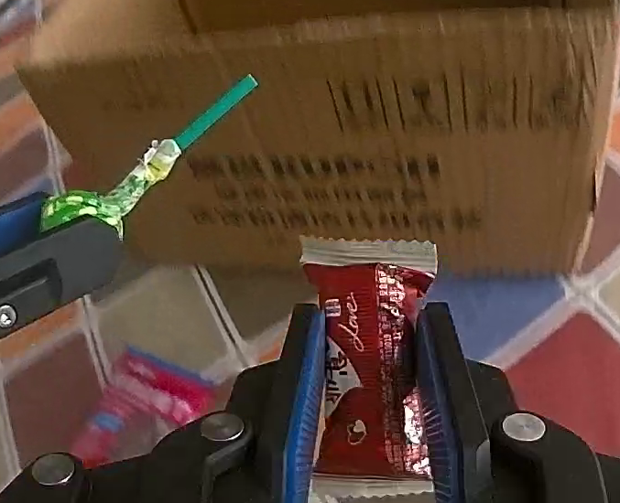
the spot at pixel <234, 476> depth estimate	7.4 centimetres
greater camera distance (the spot at pixel <460, 229>, the spot at pixel <46, 449>)	the spot at pixel <46, 449>
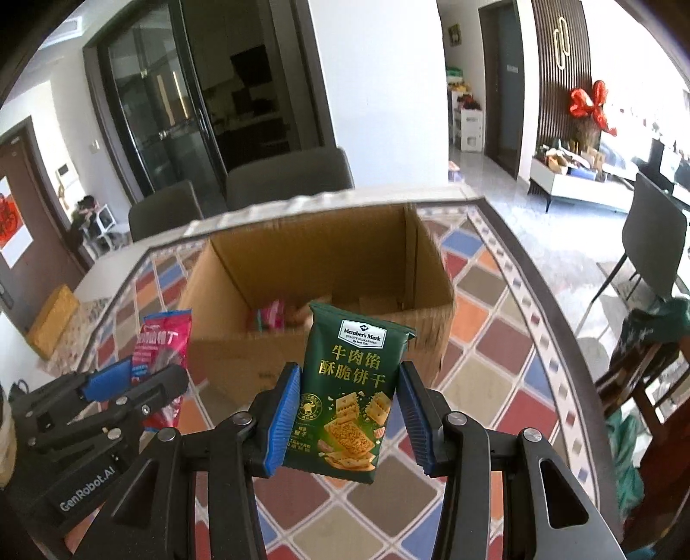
the spot at pixel <186, 198> depth estimate	77.0 centimetres
greater camera distance (the spot at pixel <237, 154>, the spot at pixel <346, 72>)	the spot at pixel <237, 154>
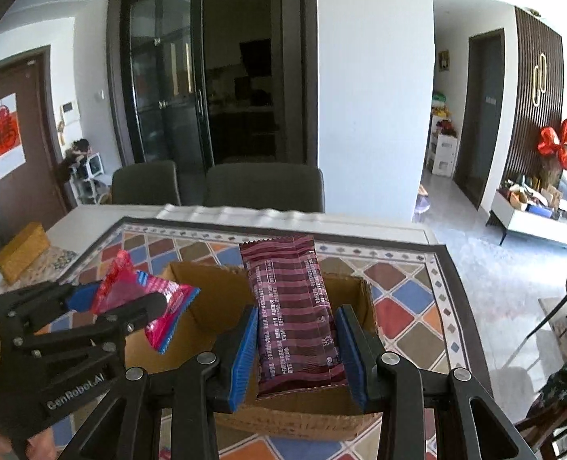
the spot at pixel <330, 255> depth estimate	52.0 centimetres
greater camera distance (the spot at pixel <163, 402>, the spot at pixel <233, 289>)	the spot at pixel <233, 289>
